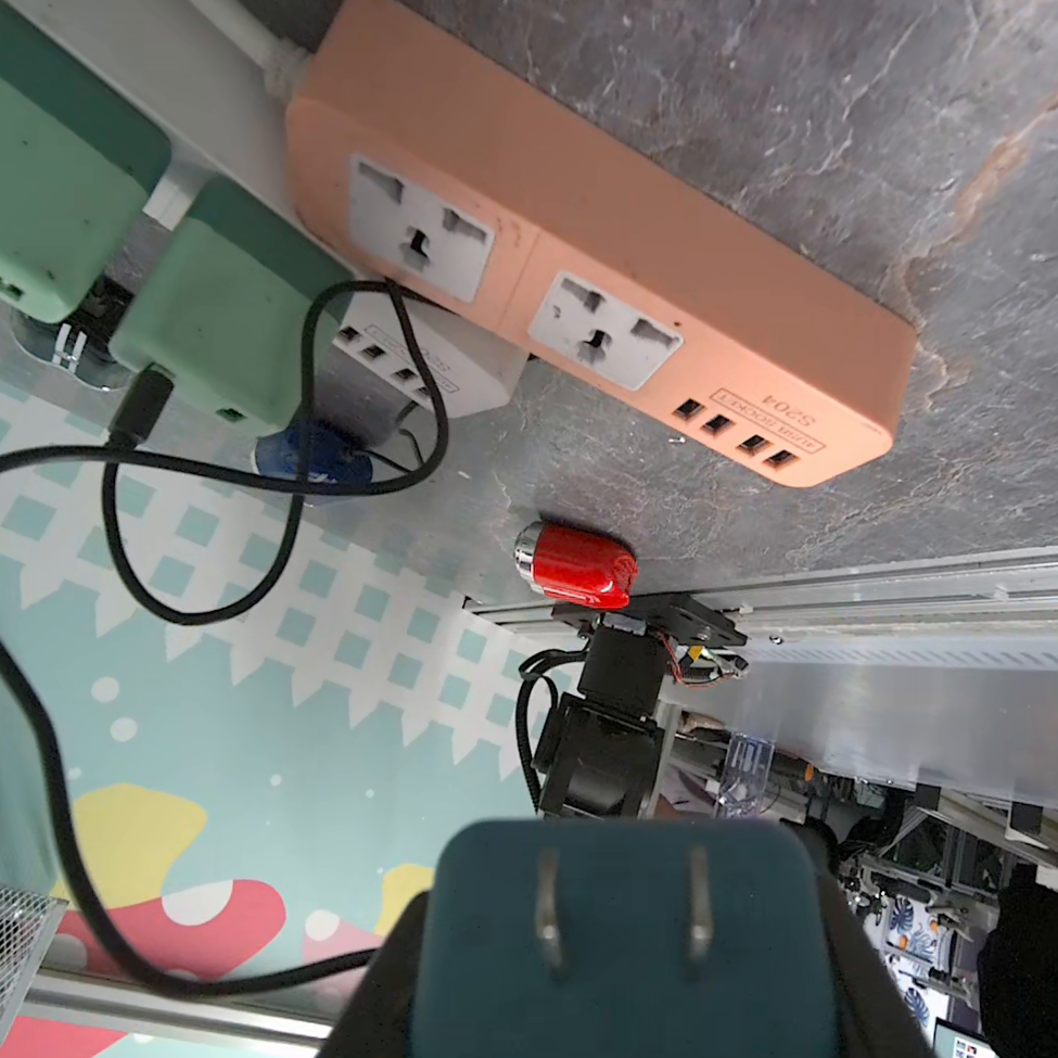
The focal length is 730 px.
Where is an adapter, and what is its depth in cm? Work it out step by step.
Pixel: (482, 198)
Endpoints: (302, 85), (887, 449)
Size in the image = sqrt((887 - 302)^2 + (449 - 85)^2) = 689 px
Real size ≈ 15.7 cm
Distance = focal length * real size / size in the image = 730 * 15.7 / 689 = 16.6 cm
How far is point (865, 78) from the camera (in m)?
0.139
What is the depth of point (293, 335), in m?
0.188
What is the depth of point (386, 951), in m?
0.083
